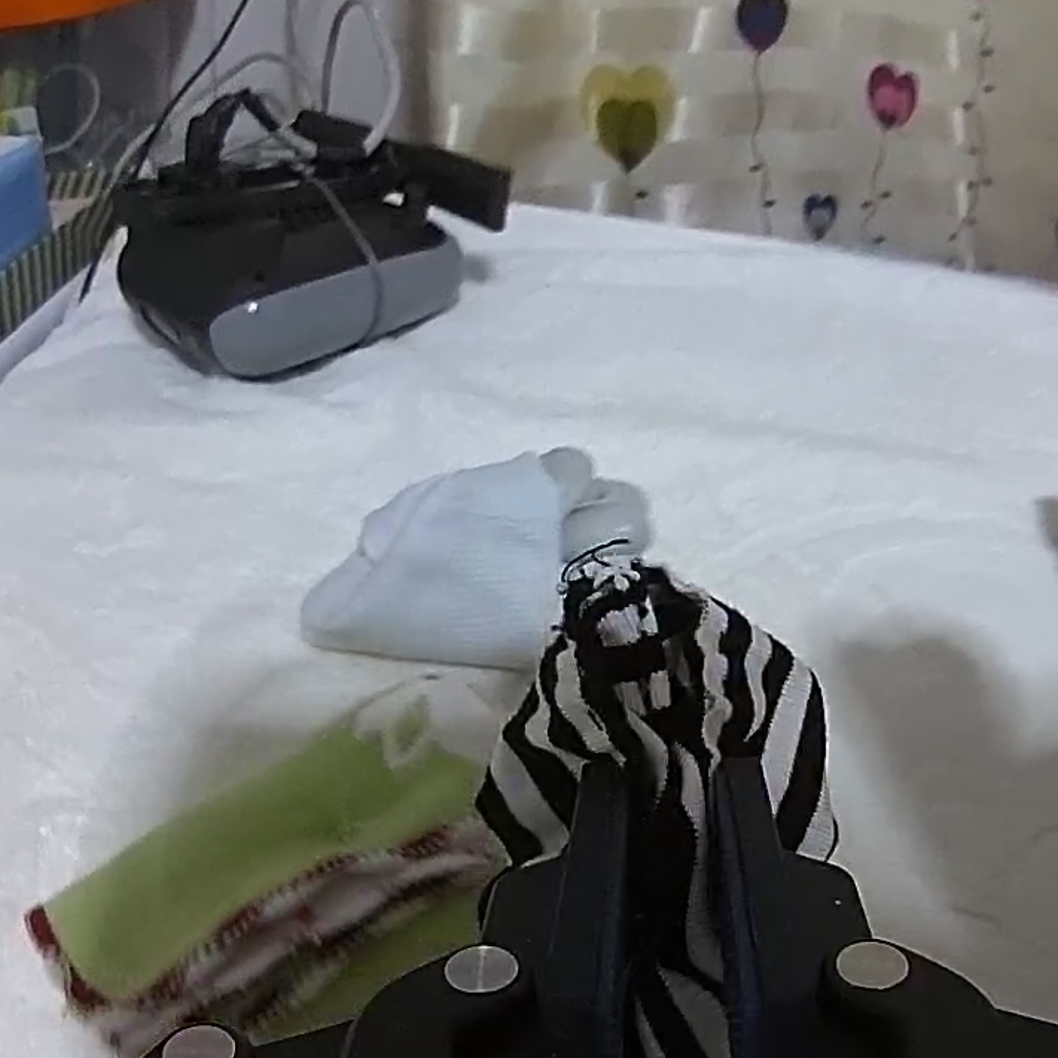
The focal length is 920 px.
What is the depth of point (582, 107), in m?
0.559
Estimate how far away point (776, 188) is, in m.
0.621
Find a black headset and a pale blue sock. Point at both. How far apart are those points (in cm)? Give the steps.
Black headset: pixel (283, 268), depth ≈ 31.3 cm
Pale blue sock: pixel (472, 566), depth ≈ 21.7 cm
Gap in the image plane ≈ 14.6 cm
Depth gap = 31.3 - 21.7 = 9.6 cm
Distance = √(gap in the image plane² + depth gap²) = √(14.6² + 9.6²) = 17.5 cm
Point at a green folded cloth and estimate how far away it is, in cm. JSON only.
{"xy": [264, 880], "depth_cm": 14.6}
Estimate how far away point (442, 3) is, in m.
0.465
